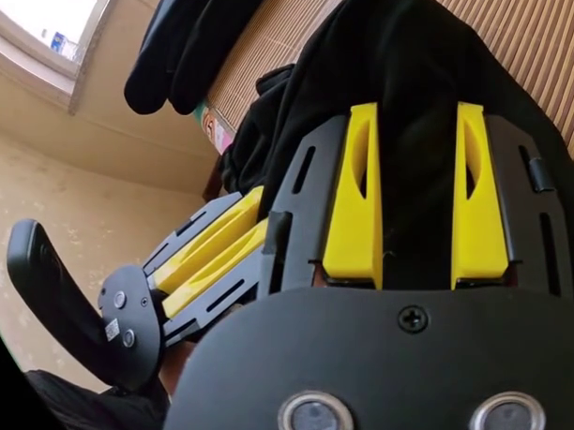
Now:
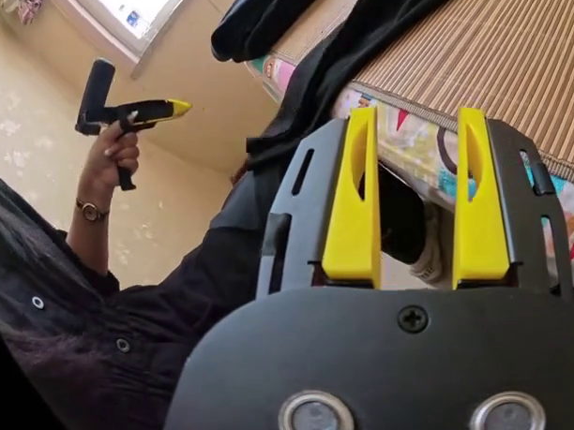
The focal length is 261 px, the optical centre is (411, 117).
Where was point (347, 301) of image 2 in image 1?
on the gripper
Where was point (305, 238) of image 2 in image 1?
on the gripper
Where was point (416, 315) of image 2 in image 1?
on the gripper
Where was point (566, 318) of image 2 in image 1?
on the gripper
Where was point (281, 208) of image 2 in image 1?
on the gripper
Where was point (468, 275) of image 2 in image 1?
on the gripper
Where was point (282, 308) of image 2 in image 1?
on the gripper
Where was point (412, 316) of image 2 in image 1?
on the gripper
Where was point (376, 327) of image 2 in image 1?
on the gripper
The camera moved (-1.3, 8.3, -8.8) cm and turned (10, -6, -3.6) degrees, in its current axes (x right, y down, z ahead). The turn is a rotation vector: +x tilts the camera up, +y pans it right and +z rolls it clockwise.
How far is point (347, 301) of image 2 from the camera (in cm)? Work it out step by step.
Same point in image 1: it moves with the camera, so can't triangulate
Depth ~ 4.6 cm
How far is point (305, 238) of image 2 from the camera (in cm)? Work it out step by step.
Same point in image 1: it moves with the camera, so can't triangulate
Depth ~ 6.5 cm
